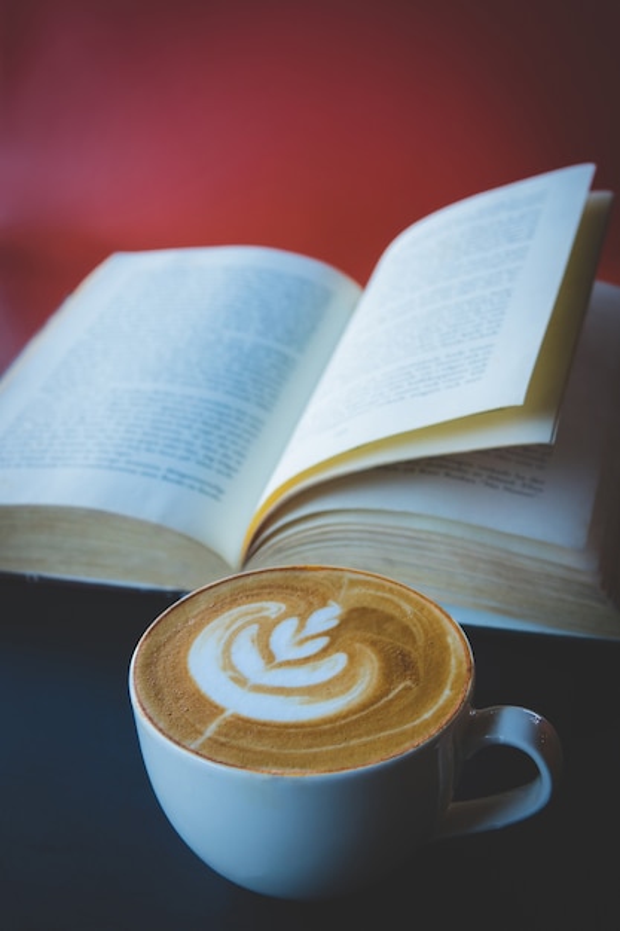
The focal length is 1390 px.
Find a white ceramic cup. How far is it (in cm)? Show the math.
Position in the image: (338, 802)
Opposite edges: (156, 796), (558, 775)
Apparent span = sqrt((558 - 156)^2 + (796 - 775)^2) = 403 px
True span: about 10.9 cm
Distance = focal length * true span / apparent span = 1390 * 10.9 / 403 = 37.6 cm
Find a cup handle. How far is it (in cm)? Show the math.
Position in the image: (512, 799)
Opposite edges: (476, 832), (534, 713)
Apparent span = sqrt((534 - 476)^2 + (832 - 713)^2) = 132 px
True span: about 3.8 cm
Distance = focal length * true span / apparent span = 1390 * 3.8 / 132 = 40.0 cm
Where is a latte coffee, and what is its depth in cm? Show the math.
Position in the image: (304, 671)
Opposite edges: (134, 674), (470, 665)
Apparent span = sqrt((470 - 134)^2 + (674 - 665)^2) = 336 px
True span: about 9.8 cm
Distance = focal length * true span / apparent span = 1390 * 9.8 / 336 = 40.5 cm
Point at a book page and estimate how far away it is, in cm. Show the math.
Position in the image: (452, 332)
Opposite edges: (268, 498), (592, 168)
Apparent span = sqrt((592 - 268)^2 + (498 - 168)^2) = 462 px
True span: about 19.5 cm
Distance = focal length * true span / apparent span = 1390 * 19.5 / 462 = 58.7 cm
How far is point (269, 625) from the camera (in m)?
0.42
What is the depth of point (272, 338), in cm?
68.4
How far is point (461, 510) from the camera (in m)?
0.52
